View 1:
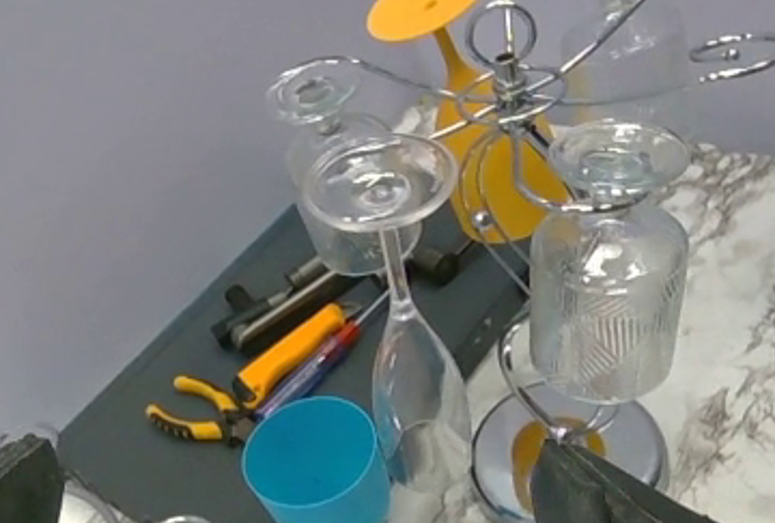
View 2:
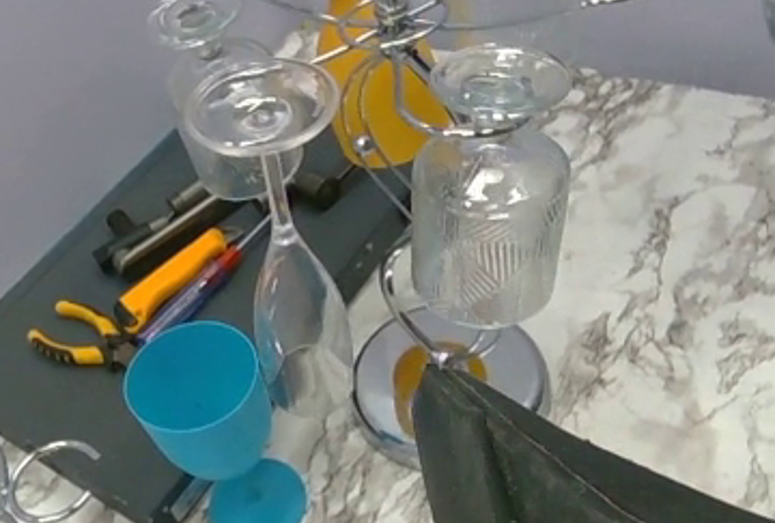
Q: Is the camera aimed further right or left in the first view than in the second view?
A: left
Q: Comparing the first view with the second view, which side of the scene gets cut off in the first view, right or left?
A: right
